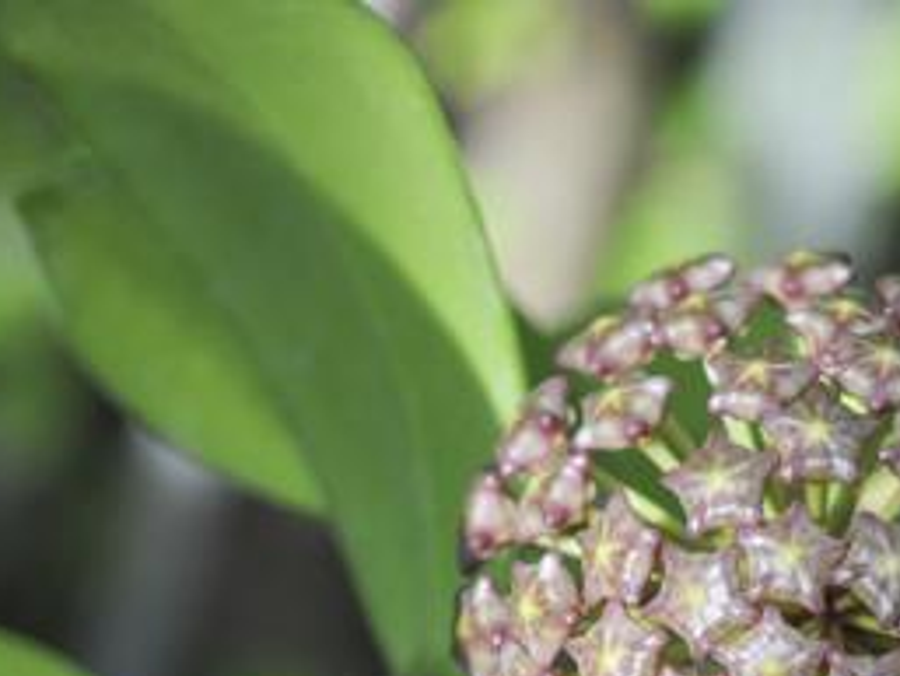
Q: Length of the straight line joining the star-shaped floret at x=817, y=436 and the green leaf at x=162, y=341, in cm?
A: 9.2
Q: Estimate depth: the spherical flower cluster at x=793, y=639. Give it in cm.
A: 30.4
